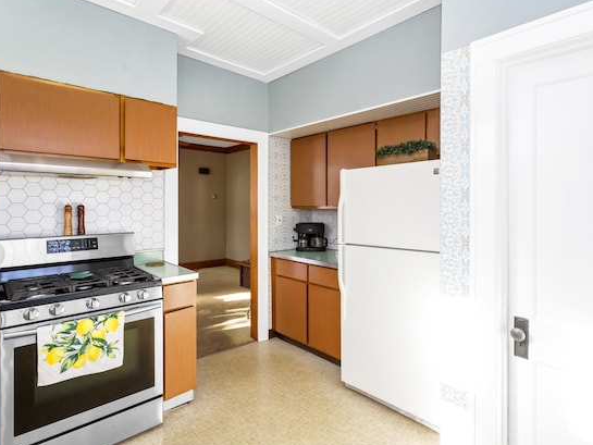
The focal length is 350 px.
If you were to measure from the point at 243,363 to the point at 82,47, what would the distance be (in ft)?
9.15

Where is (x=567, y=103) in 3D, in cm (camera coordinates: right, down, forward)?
(109, -48, 138)

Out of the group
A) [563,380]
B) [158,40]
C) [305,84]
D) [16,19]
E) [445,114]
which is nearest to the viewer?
[563,380]

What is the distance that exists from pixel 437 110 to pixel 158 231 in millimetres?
2440

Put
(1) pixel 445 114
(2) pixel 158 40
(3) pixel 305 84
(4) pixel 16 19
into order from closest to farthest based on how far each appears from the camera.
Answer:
1. (1) pixel 445 114
2. (4) pixel 16 19
3. (2) pixel 158 40
4. (3) pixel 305 84

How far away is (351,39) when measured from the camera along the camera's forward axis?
2846mm

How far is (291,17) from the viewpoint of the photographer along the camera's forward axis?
2512mm

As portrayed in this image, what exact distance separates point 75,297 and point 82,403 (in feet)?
1.99

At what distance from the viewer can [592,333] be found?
1327 millimetres

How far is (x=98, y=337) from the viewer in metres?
1.98

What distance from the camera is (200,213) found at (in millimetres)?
7931

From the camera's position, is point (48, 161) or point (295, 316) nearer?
point (48, 161)

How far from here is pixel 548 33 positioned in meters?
1.36

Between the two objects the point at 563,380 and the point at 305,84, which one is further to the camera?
the point at 305,84

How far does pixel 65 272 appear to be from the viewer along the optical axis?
2341mm

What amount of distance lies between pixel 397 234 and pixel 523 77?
3.73ft

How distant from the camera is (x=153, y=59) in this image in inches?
103

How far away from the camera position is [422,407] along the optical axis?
7.25 feet

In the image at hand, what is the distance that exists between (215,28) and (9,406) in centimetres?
272

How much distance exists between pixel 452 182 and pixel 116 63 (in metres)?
2.36

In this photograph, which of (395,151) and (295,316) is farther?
(295,316)

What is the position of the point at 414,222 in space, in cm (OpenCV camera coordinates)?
(76, 0, 223)

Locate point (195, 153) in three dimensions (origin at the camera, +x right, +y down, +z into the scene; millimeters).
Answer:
(-2271, -1539, 7779)
